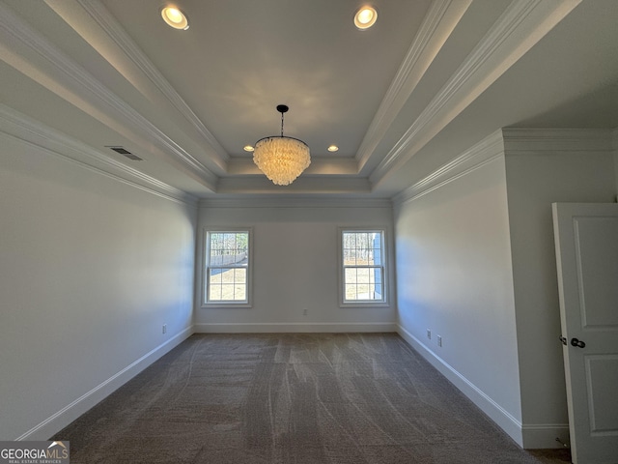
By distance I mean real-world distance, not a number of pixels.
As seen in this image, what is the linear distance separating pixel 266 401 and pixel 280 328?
7.53ft

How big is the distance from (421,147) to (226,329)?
4.58m

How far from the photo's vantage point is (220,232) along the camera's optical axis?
531 centimetres

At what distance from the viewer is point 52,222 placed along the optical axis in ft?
7.47

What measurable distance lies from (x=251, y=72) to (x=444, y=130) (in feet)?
5.67

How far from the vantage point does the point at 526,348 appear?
217 centimetres

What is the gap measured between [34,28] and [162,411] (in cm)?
314

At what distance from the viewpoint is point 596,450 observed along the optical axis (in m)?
1.92

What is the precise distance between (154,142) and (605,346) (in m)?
4.40

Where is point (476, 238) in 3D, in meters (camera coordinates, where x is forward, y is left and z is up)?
(2.69, -1.75, -0.07)

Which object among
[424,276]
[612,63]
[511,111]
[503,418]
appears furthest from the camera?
[424,276]

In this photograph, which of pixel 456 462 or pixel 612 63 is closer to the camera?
pixel 612 63

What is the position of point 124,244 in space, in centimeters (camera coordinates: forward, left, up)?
(319, 229, -15)

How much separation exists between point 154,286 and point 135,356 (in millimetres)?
925

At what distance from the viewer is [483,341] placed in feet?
8.46

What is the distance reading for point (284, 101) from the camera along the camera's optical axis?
2.58 metres

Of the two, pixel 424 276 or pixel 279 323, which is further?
pixel 279 323

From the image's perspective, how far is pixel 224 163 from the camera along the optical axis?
4.16m

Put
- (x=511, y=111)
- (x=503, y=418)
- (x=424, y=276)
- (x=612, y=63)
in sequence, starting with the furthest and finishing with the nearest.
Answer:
(x=424, y=276) → (x=503, y=418) → (x=511, y=111) → (x=612, y=63)

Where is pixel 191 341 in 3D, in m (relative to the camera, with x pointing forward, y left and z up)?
(4.57, 2.08, -1.95)

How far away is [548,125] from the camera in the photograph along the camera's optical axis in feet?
7.04

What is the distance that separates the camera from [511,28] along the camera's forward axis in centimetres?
136

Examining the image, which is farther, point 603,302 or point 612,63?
point 603,302
